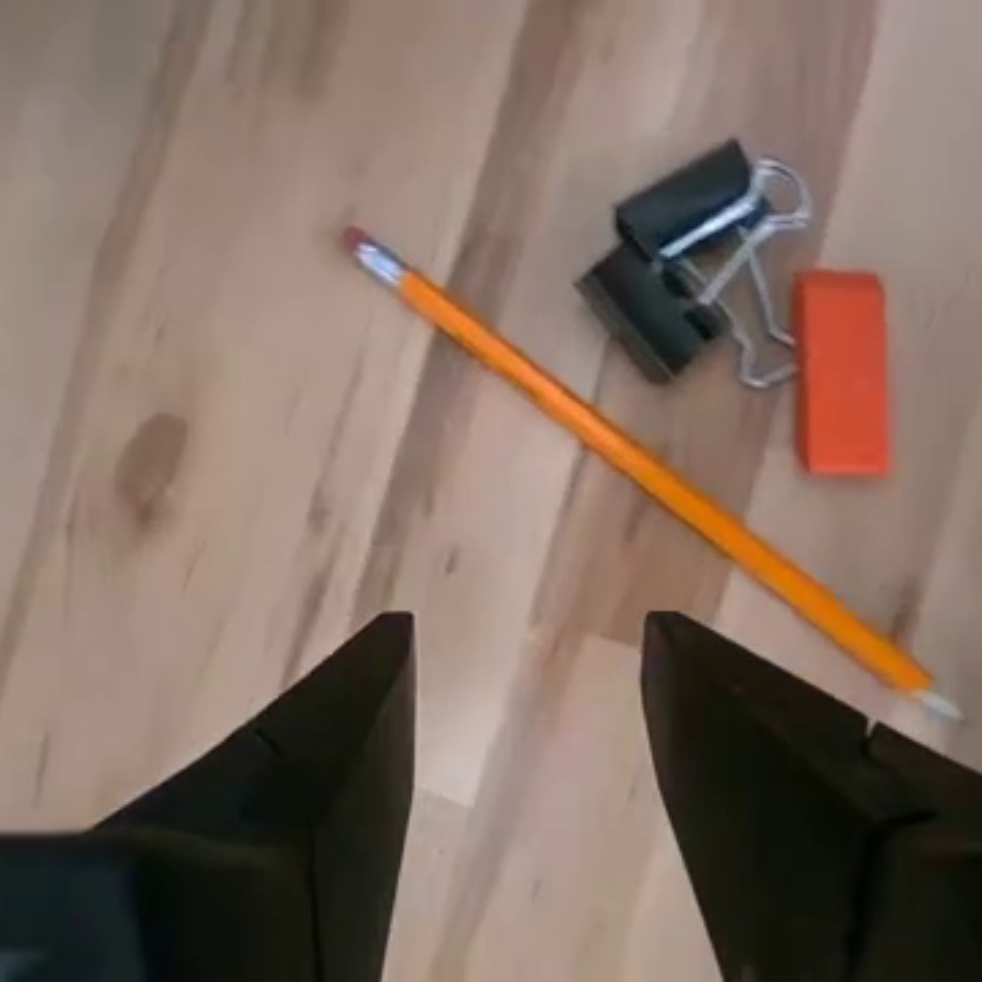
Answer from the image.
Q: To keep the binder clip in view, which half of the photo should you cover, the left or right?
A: left
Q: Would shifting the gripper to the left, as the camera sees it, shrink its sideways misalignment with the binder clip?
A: no
